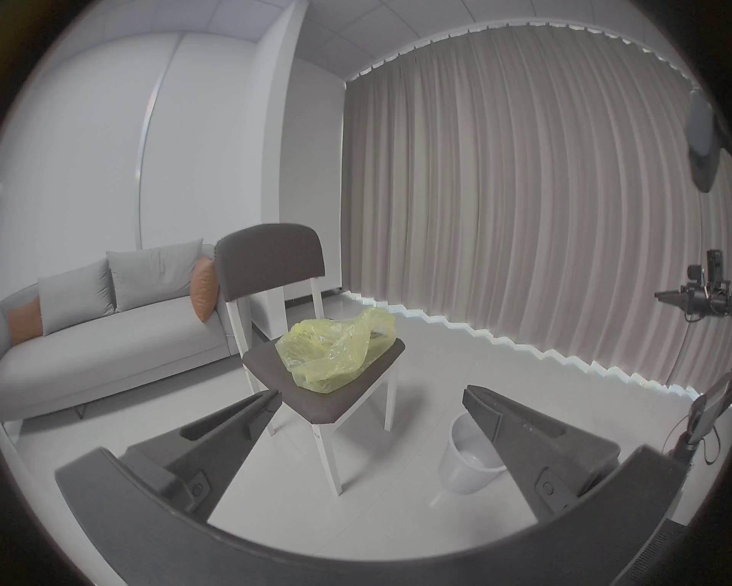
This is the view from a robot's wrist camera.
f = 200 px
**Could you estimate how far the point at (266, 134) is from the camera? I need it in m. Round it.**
approximately 0.88 m

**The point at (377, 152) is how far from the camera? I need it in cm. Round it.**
approximately 182 cm

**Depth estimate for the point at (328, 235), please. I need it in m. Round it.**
approximately 2.24 m

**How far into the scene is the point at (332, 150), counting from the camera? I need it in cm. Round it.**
approximately 201 cm

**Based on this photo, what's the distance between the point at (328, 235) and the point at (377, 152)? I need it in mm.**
approximately 1075 mm

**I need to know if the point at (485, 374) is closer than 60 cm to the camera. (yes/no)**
no

